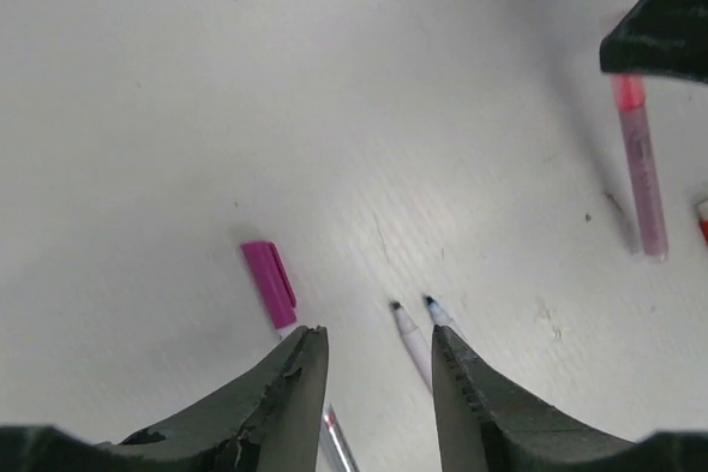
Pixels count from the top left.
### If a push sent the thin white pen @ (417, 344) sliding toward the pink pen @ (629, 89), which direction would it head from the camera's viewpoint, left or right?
right

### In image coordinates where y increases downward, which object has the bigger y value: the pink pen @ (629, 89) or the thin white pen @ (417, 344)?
the thin white pen

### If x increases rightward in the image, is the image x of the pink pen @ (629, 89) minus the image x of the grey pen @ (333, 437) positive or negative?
positive

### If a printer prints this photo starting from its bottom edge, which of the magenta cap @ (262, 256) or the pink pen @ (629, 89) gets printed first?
the magenta cap

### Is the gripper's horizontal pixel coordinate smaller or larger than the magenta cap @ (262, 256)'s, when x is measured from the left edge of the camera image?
larger

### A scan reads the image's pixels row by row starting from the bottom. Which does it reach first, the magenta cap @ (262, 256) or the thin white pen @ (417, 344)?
the thin white pen

